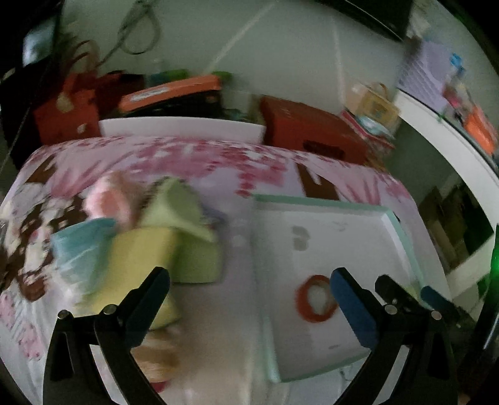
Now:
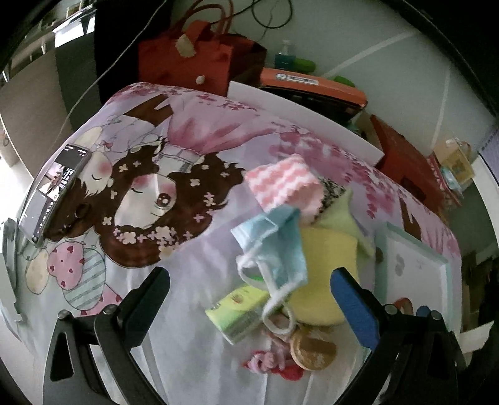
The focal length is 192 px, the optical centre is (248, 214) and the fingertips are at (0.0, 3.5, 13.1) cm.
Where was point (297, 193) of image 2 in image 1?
[103, 205]
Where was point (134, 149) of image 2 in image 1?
[30, 210]
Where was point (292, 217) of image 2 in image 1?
[98, 228]
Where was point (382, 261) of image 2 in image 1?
[259, 241]
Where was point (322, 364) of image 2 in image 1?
[157, 375]
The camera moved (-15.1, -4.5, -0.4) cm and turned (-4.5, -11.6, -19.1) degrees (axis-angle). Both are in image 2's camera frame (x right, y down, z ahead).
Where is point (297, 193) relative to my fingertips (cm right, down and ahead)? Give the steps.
Same point in image 1: (103, 205)
Lens distortion: too large to triangulate
Depth ≈ 18.4 cm
Right of the camera = (x - centre x) × depth / focal length = (297 - 248) × 18.4 / 192 = 4.7 cm
Down from the camera = (y - centre y) × depth / focal length = (193 - 214) × 18.4 / 192 = -2.0 cm
Offset = (right, down, depth) - fingertips = (4.7, -2.0, 18.4) - (0.0, 3.5, 13.1) = (4.7, -5.5, 5.3) cm
Between the fingers? no
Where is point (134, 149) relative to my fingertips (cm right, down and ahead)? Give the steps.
Same point in image 1: (30, 210)
Lens distortion: too large to triangulate
Depth ≈ 23.2 cm
Right of the camera ≈ -16.5 cm
Down from the camera ≈ -9.5 cm
Offset = (right, down, depth) - fingertips = (-16.5, -9.5, 23.2) - (0.0, 3.5, 13.1) = (-16.5, -13.0, 10.1) cm
Between the fingers? no
